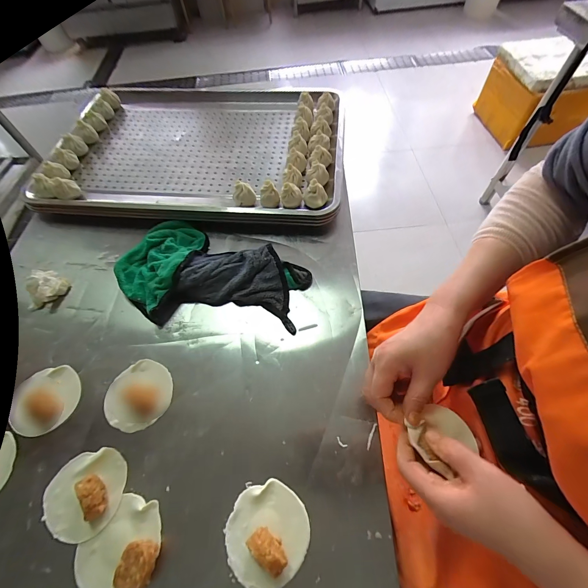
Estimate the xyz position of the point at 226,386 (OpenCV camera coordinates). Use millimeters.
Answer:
(-89, 121, 388)

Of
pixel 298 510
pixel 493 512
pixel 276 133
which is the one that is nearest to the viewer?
pixel 493 512

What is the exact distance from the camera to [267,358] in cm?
41.0

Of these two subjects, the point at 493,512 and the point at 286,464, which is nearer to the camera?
the point at 493,512

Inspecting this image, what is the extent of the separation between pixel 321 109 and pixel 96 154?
1.580 ft

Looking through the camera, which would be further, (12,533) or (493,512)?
(12,533)

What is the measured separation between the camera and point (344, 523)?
0.309 m

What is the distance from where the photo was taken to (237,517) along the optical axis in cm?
31.4

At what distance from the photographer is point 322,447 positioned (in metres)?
0.345

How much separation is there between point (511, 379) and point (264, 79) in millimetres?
2707

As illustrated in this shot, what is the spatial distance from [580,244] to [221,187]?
0.520 m

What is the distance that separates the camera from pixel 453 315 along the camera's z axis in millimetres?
315

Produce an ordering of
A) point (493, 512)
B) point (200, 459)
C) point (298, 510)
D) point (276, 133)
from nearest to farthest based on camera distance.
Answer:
point (493, 512), point (298, 510), point (200, 459), point (276, 133)

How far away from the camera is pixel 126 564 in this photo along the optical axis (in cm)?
28.5

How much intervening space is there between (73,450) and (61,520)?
0.069 m

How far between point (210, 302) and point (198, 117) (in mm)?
483

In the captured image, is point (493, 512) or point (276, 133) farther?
point (276, 133)

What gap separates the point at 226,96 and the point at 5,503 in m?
0.806

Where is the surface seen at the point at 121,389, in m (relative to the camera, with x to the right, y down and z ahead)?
(-0.226, 0.126, 0.391)

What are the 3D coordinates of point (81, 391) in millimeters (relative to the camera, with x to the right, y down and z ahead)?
(-282, 130, 396)

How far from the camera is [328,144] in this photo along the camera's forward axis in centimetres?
57.7

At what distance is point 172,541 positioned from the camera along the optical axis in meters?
0.311

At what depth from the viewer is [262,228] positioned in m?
0.527
